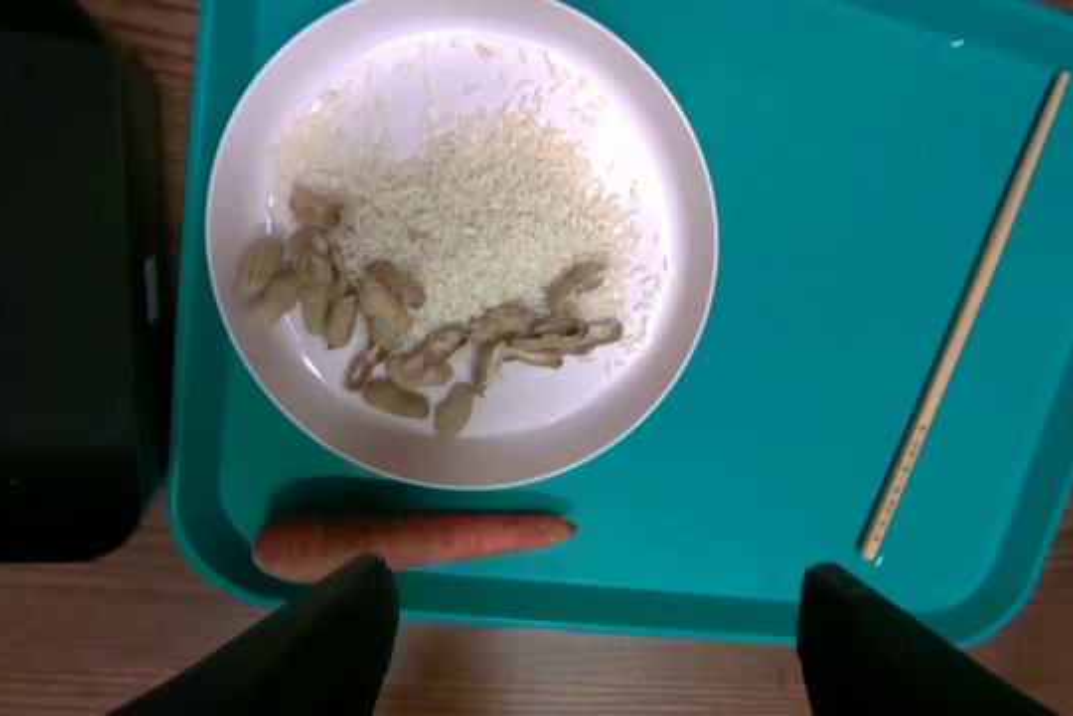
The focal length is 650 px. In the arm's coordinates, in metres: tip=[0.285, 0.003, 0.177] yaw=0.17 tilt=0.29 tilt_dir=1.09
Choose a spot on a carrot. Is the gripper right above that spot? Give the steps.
Carrot: at (305, 545)
Spot straight below the gripper: (522, 350)
Gap right in the picture ≈ -0.087 m
Gap up in the picture ≈ -0.075 m
Picture right, in the arm's axes = (cos(yaw), sin(yaw)) = (cos(0.17), sin(0.17)) = (0.986, 0.169)
Picture up, in the arm's axes = (-sin(yaw), cos(yaw)) = (-0.169, 0.986)
Move = gap right × picture right + gap up × picture up = -0.087 × (0.986, 0.169) + (-0.075) × (-0.169, 0.986) = (-0.073, -0.089) m
New position = tip + move = (0.285, 0.003) + (-0.073, -0.089) = (0.212, -0.086) m
Distance to move = √((-0.073)² + (-0.089)²) = 0.115 m
Lined up (within 0.02 m)? 0.115 ≥ 0.02, so no
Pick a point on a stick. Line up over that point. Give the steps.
Stick: at (913, 440)
Spot straight below the gripper: (522, 350)
Gap right in the picture ≈ 0.188 m
Gap up in the picture ≈ -0.053 m
Picture right, in the arm's axes = (cos(yaw), sin(yaw)) = (cos(0.17), sin(0.17)) = (0.986, 0.169)
Picture up, in the arm's axes = (-sin(yaw), cos(yaw)) = (-0.169, 0.986)
Move = gap right × picture right + gap up × picture up = 0.188 × (0.986, 0.169) + (-0.053) × (-0.169, 0.986) = (0.194, -0.020) m
New position = tip + move = (0.285, 0.003) + (0.194, -0.020) = (0.479, -0.017) m
Distance to move = √(0.194² + (-0.020)²) = 0.195 m
Already lined up (within 0.02 m)? 0.195 ≥ 0.02, so no
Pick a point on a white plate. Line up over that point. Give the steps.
White plate: at (450, 56)
Spot straight below the gripper: (522, 350)
Gap right in the picture ≈ -0.024 m
Gap up in the picture ≈ 0.109 m
Picture right, in the arm's axes = (cos(yaw), sin(yaw)) = (cos(0.17), sin(0.17)) = (0.986, 0.169)
Picture up, in the arm's axes = (-sin(yaw), cos(yaw)) = (-0.169, 0.986)
Move = gap right × picture right + gap up × picture up = -0.024 × (0.986, 0.169) + 0.109 × (-0.169, 0.986) = (-0.042, 0.103) m
New position = tip + move = (0.285, 0.003) + (-0.042, 0.103) = (0.243, 0.106) m
Distance to move = √((-0.042)² + 0.103²) = 0.111 m
Already lined up (within 0.02 m)? 0.111 ≥ 0.02, so no
